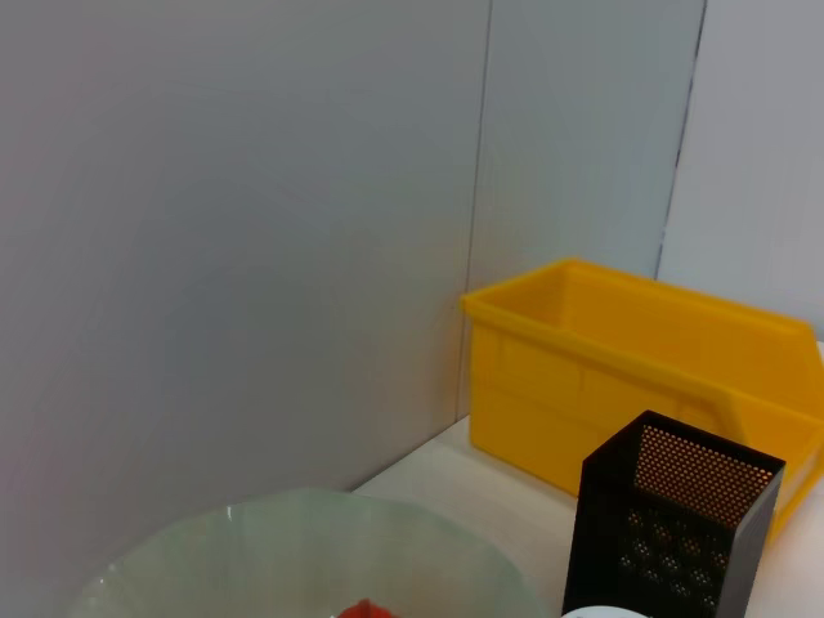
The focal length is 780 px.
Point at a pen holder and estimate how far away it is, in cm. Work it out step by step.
Position in the image: (670, 528)
Edge pixels: (576, 510), (766, 537)
Span in pixels = √((766 - 576)² + (537 - 510)²) = 192 px
True span ≈ 9.1 cm
Distance from the camera = focal length × true span / span in pixels = 780 × 9.1 / 192 = 37.0 cm
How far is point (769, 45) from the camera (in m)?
0.77
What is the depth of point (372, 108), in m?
0.44
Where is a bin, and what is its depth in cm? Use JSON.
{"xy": [644, 374], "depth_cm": 45.1}
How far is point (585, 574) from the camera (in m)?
0.38
